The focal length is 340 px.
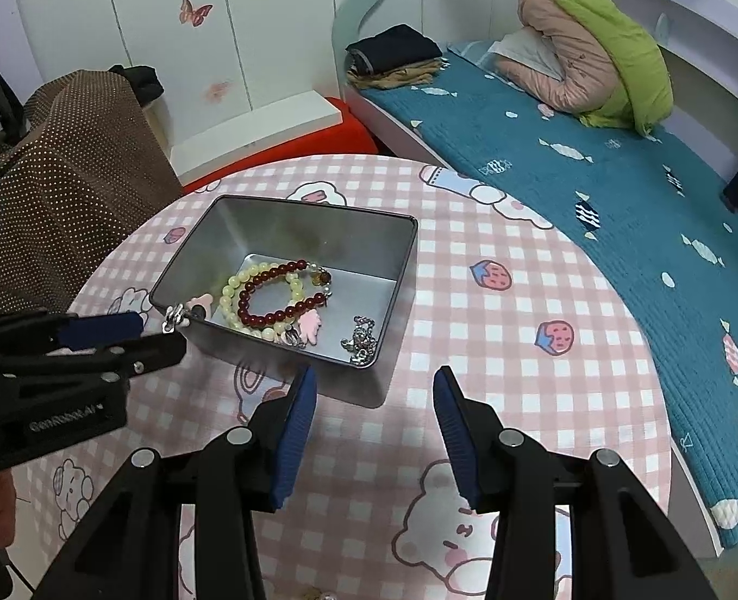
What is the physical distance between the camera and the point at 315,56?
1069 mm

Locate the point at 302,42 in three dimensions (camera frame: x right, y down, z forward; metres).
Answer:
(-0.262, -0.989, 0.996)

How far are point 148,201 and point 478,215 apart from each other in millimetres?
797

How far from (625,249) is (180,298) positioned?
79.5 centimetres

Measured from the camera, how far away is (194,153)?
3.265ft

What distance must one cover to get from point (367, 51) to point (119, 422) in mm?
1251

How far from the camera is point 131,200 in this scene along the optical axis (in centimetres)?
61.4

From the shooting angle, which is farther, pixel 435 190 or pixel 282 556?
pixel 435 190

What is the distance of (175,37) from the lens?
2.491 feet

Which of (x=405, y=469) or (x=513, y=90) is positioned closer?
(x=405, y=469)

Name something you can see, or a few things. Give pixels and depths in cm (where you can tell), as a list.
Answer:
- pale yellow bead bracelet (236, 284)
- silver chain (361, 341)
- small clip-on charm (176, 317): 16.0 cm
- dark red bead bracelet (271, 311)
- teal cover (619, 197): 66.9 cm

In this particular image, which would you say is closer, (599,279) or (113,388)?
(113,388)

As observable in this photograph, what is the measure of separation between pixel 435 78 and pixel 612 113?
26.96 inches

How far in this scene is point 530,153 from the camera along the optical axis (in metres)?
0.774

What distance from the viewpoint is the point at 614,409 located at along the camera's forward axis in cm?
17.2

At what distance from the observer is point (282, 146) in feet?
3.282

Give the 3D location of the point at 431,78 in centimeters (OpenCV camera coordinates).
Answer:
(23.6, -83.6, 105.4)

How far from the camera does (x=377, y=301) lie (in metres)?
0.234
